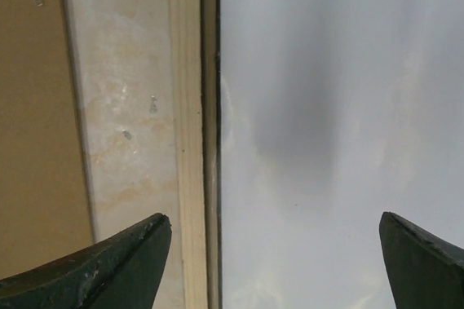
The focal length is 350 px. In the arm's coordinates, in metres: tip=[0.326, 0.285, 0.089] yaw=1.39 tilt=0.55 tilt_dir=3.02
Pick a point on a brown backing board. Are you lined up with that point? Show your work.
Brown backing board: pixel (13, 202)
Spot straight below the gripper: (281, 167)
Error right in the image: about -0.176 m
Error up in the image: about -0.026 m
Image right, in the arm's axes = (cos(yaw), sin(yaw)) = (cos(1.39), sin(1.39)) = (0.180, 0.984)
Image up, in the arm's axes = (-sin(yaw), cos(yaw)) = (-0.984, 0.180)
Move = error right * image right + error up * image up = -0.176 * (0.180, 0.984) + (-0.026) * (-0.984, 0.180) = (-0.006, -0.178) m
Goal = tip + move = (0.326, 0.285) + (-0.006, -0.178) = (0.320, 0.107) m
Distance to move = sqrt((-0.006)^2 + (-0.178)^2) = 0.178 m
Lined up (within 0.02 m)? 0.178 >= 0.02, so no
